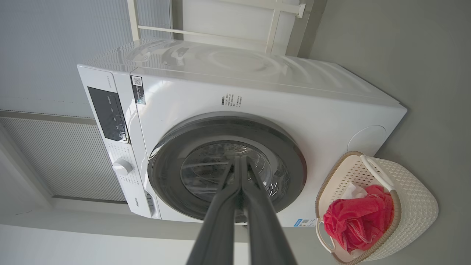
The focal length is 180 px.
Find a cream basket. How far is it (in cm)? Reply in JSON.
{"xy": [422, 212], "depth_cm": 35.1}
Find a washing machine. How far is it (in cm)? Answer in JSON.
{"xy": [198, 103], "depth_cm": 44.7}
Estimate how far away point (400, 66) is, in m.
0.51
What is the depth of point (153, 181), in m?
0.56
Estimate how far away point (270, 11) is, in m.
1.17
